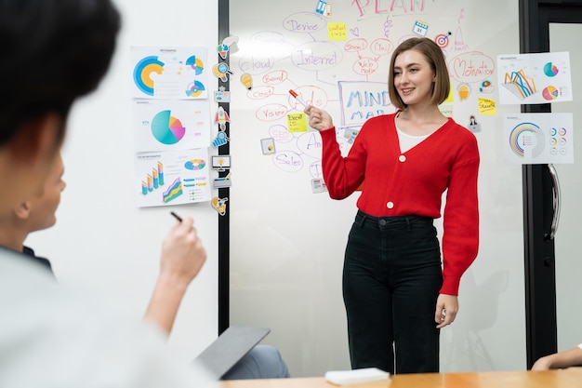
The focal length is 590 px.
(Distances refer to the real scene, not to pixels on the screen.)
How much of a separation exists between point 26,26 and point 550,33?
2922 mm

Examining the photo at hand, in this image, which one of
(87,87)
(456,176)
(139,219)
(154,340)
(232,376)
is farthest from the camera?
(139,219)

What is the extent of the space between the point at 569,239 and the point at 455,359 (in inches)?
31.4

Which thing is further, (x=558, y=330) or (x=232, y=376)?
(x=558, y=330)

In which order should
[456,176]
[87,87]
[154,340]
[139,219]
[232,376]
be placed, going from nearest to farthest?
[154,340]
[87,87]
[232,376]
[456,176]
[139,219]

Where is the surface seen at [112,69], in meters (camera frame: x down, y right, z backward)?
(-0.09, -0.13, -0.43)

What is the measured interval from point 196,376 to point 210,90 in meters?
2.24

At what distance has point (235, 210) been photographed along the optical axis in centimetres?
256

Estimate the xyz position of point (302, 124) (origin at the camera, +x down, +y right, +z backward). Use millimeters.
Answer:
(-303, 51, -2564)

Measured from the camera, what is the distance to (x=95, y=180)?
243 centimetres

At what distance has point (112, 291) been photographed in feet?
7.87

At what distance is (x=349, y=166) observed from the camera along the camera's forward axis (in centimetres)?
215

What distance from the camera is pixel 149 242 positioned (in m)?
2.44

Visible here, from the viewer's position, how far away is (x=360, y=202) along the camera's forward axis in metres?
2.05

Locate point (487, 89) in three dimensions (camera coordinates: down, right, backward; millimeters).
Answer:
(-479, 905, -2713)

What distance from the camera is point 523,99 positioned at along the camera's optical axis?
2.74 m

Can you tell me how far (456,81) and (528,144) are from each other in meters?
0.45

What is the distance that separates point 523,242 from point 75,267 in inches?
78.7

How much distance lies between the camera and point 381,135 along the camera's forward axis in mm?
2064

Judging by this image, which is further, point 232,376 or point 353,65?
point 353,65

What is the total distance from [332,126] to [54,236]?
1224 millimetres

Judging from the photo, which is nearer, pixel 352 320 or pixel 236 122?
pixel 352 320

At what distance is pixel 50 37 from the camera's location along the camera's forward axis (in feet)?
1.15
